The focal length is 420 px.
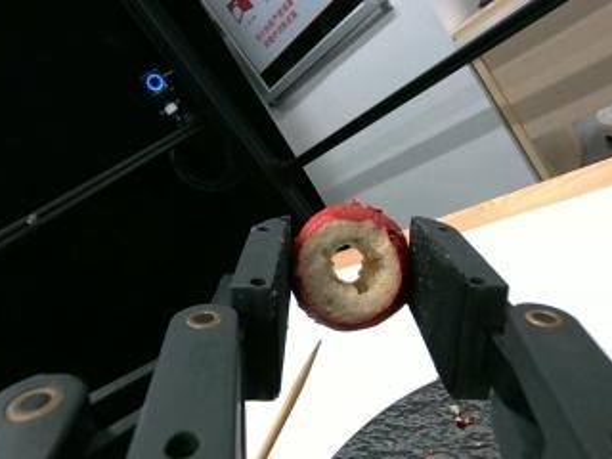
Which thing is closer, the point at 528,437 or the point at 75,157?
the point at 528,437

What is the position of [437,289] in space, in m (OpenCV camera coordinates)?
(0.028, 0.013, 0.087)

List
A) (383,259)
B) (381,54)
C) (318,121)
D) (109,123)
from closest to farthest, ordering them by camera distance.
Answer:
(383,259), (109,123), (381,54), (318,121)

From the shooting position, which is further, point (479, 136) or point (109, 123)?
point (479, 136)

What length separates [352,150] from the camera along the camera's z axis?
161.9 cm

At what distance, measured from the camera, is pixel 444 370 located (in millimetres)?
81

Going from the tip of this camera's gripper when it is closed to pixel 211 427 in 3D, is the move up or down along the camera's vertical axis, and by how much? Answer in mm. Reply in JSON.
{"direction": "down", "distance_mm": 17}

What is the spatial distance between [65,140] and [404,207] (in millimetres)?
1168

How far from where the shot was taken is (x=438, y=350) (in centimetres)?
8.5

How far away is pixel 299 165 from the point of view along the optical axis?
1.439 m

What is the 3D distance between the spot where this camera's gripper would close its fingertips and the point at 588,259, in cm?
22.9

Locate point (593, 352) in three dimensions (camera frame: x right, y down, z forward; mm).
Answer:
(42, 18, 59)

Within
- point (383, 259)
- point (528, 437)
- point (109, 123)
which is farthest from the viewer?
point (109, 123)

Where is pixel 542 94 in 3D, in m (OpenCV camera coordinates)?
(0.747, -0.427, 1.283)

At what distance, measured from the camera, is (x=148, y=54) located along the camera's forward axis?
4.420 feet

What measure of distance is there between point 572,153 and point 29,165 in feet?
6.045

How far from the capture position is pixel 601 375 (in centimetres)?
5.4

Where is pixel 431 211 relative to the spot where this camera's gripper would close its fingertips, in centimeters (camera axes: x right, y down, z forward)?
(47.4, -7.7, 148.5)

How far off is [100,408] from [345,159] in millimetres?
1631

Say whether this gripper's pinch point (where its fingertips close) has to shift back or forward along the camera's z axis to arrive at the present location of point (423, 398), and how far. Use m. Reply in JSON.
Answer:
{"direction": "forward", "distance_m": 0.113}

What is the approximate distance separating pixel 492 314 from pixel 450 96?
56.93 inches

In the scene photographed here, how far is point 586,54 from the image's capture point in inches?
46.92

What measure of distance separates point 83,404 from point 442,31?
1425 millimetres

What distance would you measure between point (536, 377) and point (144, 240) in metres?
1.299

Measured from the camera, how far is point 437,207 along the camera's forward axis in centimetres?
157.9

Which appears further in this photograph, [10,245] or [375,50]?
[375,50]

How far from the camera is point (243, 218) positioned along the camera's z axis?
1488mm
